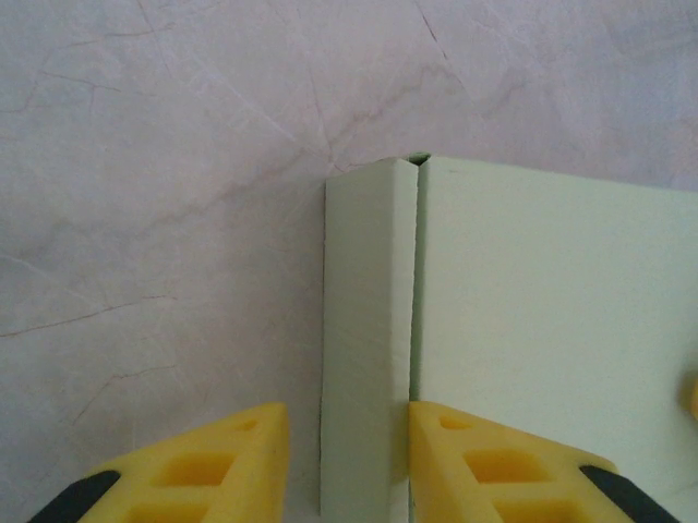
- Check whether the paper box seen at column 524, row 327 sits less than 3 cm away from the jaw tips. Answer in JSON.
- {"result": false}
